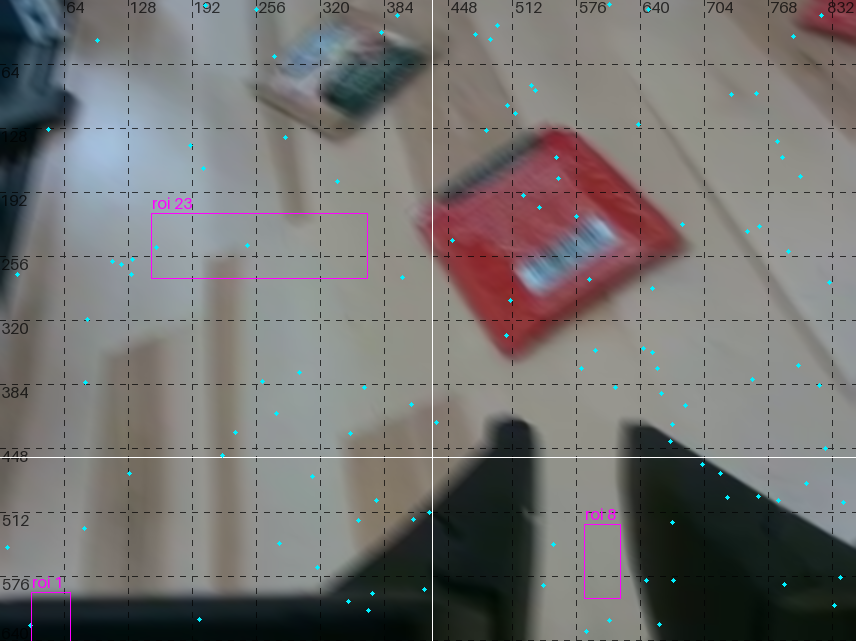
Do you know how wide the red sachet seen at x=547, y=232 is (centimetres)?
6.4
